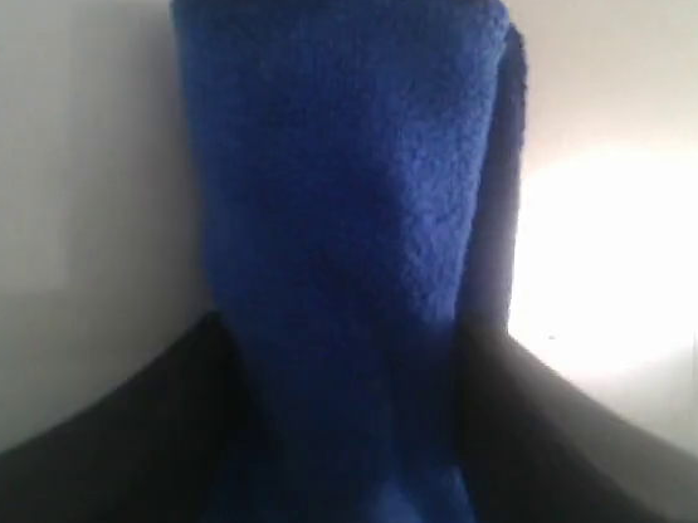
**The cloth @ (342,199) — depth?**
11.1 cm

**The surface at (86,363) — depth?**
12.3 cm

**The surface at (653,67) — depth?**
40.6 cm

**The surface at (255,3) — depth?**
10.0 cm

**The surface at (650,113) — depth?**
40.3 cm

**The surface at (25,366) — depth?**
11.4 cm

